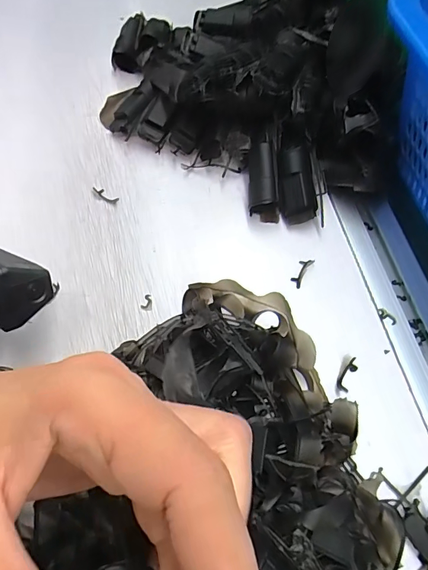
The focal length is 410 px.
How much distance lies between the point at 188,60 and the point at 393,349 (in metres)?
0.29

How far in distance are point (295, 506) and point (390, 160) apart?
21.2cm

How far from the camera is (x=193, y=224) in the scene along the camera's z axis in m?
0.30

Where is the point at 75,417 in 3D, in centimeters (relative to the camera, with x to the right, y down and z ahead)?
(-3.3, 3.1, 9.8)

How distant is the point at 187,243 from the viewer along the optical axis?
29.0cm

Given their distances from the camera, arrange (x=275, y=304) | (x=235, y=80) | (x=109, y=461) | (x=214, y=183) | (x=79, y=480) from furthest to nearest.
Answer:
(x=214, y=183), (x=235, y=80), (x=275, y=304), (x=79, y=480), (x=109, y=461)

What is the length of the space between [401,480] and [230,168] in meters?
0.23

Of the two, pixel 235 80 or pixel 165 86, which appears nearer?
pixel 235 80

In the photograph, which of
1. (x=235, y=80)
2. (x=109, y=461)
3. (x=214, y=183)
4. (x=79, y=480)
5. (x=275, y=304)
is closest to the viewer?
(x=109, y=461)

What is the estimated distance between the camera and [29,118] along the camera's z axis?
1.04 meters

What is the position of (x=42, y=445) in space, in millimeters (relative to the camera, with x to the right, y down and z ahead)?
(-42, 39, 101)

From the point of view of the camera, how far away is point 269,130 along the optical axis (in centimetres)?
29.1

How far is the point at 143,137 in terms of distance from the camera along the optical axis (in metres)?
0.33

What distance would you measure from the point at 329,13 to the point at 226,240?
24.8cm

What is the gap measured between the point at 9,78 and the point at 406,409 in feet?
3.65

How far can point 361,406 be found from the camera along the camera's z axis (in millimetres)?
235

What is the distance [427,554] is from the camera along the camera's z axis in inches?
7.69

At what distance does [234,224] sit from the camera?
0.30 metres

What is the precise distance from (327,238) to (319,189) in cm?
3.5

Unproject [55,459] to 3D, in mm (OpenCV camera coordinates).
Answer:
(-51, 56, 133)

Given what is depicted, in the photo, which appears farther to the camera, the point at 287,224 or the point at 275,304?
the point at 287,224

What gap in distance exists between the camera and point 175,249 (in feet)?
0.95

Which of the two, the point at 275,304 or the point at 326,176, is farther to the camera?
the point at 326,176
